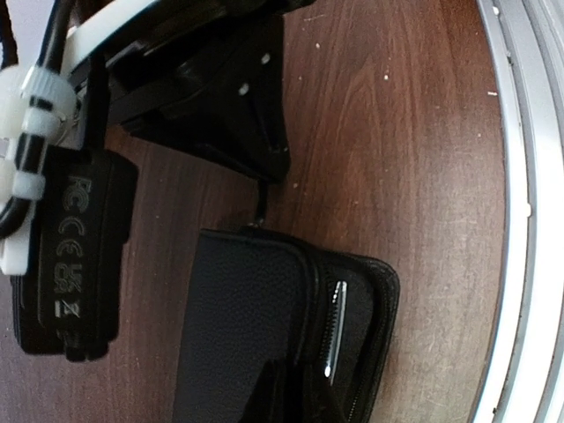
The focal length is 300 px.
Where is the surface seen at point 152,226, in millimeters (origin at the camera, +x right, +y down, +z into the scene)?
(-97, 5, 194)

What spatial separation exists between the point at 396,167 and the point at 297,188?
0.056 m

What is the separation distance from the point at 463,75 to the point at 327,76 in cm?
8.9

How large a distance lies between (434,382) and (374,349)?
1.54 inches

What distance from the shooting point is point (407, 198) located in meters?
0.147

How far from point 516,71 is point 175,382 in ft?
0.997

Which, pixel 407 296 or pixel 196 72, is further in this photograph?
pixel 407 296

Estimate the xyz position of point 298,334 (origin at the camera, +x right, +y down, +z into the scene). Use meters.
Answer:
(0.003, 0.037, 0.091)

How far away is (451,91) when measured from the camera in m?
0.149

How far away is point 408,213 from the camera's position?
14.6 centimetres

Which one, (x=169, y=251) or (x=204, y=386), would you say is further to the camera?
(x=169, y=251)

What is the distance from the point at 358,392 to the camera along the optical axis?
127 millimetres

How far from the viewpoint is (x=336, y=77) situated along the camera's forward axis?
0.567 ft

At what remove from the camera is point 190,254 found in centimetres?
18.0

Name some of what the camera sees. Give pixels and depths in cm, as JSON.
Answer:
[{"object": "metal rail", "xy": [529, 220], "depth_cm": 12.4}, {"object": "flat black zipped case", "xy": [256, 326], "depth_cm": 11.1}]

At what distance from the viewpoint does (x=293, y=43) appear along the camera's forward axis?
189 millimetres

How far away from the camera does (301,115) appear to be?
0.174 m

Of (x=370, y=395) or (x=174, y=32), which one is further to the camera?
(x=370, y=395)
